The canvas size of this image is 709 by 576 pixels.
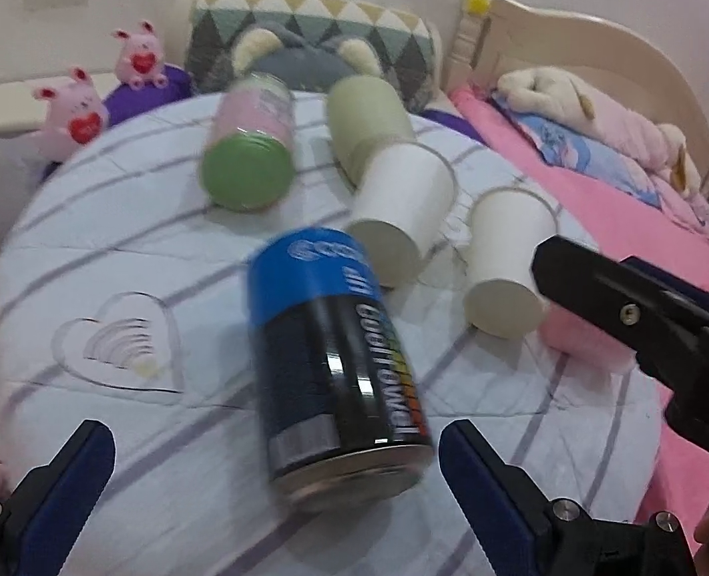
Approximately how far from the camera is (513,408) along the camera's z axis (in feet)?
0.726

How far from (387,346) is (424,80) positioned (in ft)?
3.524

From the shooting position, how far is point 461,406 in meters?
0.213

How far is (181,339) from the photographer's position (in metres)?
0.192

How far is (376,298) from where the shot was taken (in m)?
0.170

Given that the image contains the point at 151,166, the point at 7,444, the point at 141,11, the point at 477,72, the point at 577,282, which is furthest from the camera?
the point at 477,72

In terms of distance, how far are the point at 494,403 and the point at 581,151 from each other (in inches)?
44.01

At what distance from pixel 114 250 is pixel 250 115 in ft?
0.420

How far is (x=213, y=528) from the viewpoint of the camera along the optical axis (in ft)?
0.447

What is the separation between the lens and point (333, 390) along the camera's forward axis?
0.133 meters

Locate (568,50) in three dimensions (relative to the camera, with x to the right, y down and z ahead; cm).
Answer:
(79.0, -81.5, 112.2)

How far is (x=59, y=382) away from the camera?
15.4 cm

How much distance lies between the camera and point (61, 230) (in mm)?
218

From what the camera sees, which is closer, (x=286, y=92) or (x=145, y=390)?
(x=145, y=390)

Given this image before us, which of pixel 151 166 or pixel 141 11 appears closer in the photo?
pixel 151 166

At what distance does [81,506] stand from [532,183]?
522 millimetres

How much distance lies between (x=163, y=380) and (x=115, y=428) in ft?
0.109

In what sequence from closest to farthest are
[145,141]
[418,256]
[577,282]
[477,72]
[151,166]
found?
[577,282] < [418,256] < [151,166] < [145,141] < [477,72]

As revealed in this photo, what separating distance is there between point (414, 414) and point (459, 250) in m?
0.201

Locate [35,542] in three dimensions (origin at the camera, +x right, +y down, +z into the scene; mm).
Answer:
(-59, 50, 50)

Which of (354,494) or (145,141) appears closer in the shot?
(354,494)

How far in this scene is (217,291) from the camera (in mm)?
221

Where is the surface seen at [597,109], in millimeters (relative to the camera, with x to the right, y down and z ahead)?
(828, -579, 1090)
